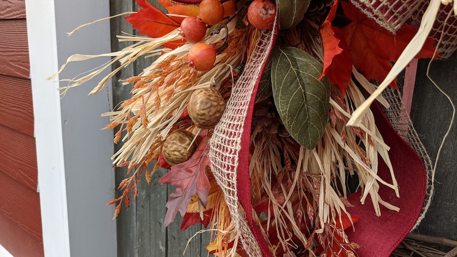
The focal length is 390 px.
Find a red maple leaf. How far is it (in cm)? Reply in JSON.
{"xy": [187, 181], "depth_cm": 41.5}
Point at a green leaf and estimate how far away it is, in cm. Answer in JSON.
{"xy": [301, 94], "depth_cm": 35.2}
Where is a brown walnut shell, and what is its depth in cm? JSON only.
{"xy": [206, 107], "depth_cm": 37.5}
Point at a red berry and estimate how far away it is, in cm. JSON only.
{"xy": [202, 57], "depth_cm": 37.7}
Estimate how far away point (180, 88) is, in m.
0.447
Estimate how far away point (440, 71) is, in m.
0.434
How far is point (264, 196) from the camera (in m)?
0.438
